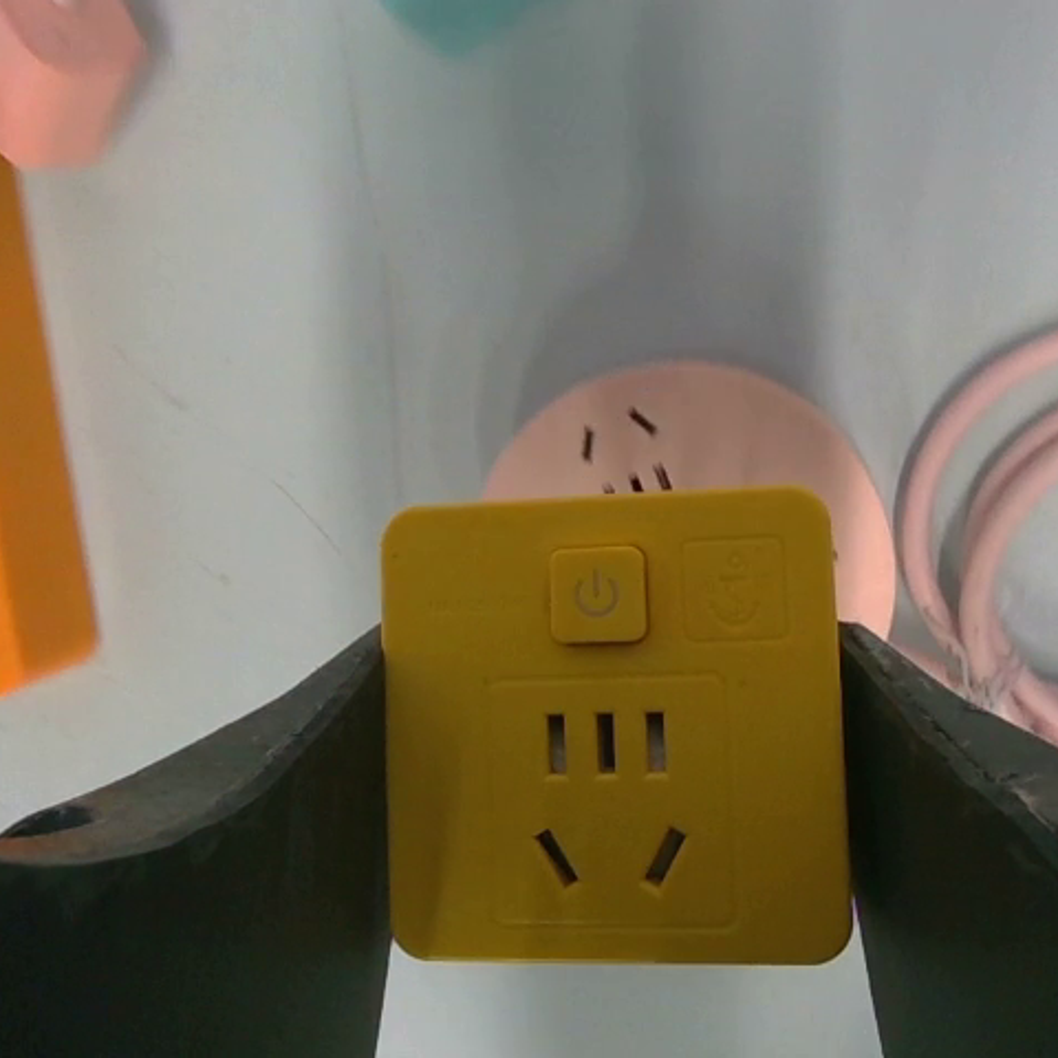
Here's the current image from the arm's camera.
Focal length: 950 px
estimated depth of the yellow cube socket at [616, 783] ... 11.5cm
width of the yellow cube socket at [616, 783] in scene ... 5.6cm
